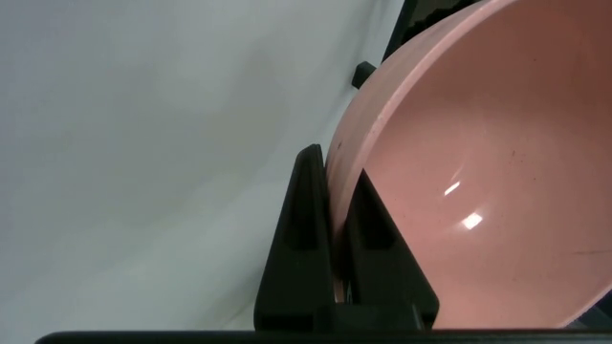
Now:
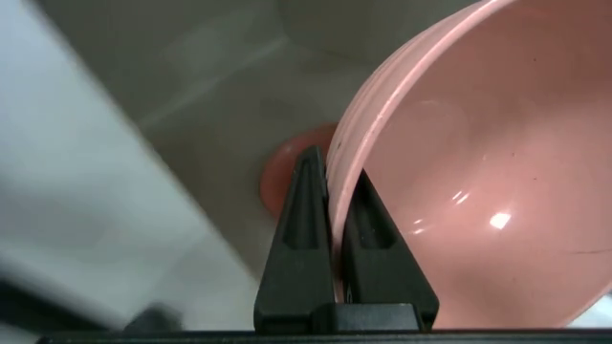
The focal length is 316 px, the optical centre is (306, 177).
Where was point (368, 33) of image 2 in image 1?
out of view
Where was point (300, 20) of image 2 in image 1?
out of view
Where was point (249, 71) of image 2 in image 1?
out of view
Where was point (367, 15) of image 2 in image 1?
out of view
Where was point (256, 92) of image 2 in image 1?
out of view
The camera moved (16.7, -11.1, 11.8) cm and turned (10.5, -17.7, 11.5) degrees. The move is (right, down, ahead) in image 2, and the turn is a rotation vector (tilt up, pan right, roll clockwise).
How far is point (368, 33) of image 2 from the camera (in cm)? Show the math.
In image 1: out of view, so can't triangulate
Depth by eye ≈ 49.0 cm
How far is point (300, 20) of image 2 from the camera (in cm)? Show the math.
In image 1: out of view, so can't triangulate
Depth by eye ≈ 58.4 cm
